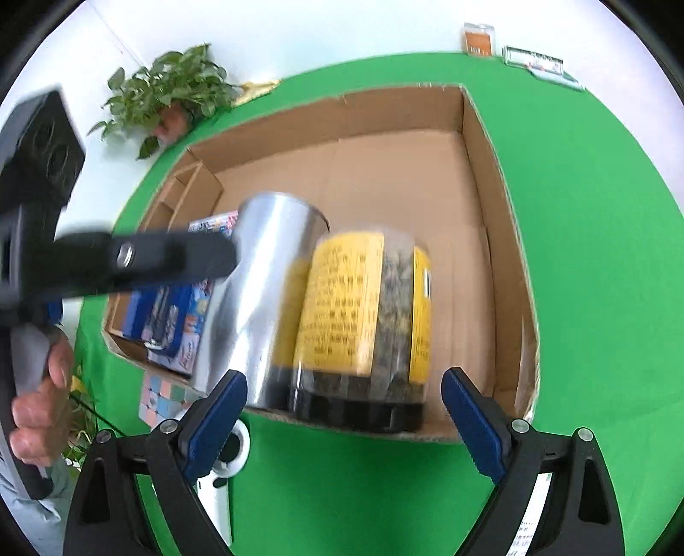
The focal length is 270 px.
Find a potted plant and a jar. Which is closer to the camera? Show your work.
Potted plant: at (196, 93), depth ≈ 53.3 cm
Jar: at (362, 350), depth ≈ 13.2 cm
Compare the depths: 13.2 < 53.3
Closer: jar
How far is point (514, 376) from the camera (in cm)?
13.2
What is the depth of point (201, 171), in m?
0.319
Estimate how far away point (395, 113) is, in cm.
25.7
